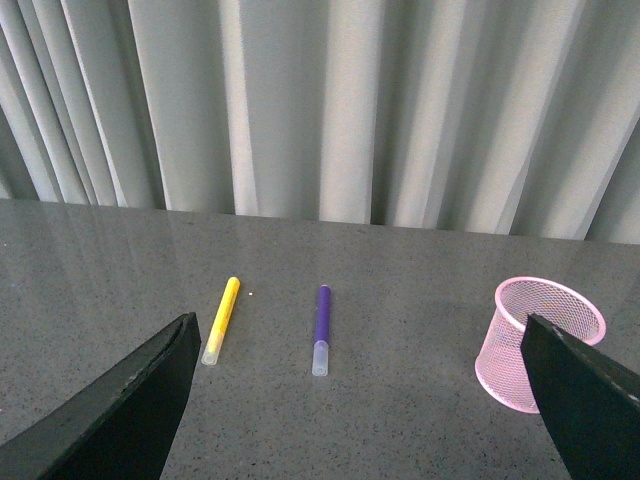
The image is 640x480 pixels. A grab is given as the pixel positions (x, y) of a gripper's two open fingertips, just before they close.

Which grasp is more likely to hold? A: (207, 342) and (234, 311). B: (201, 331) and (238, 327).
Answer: B

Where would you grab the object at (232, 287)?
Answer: [[209, 318], [239, 320]]

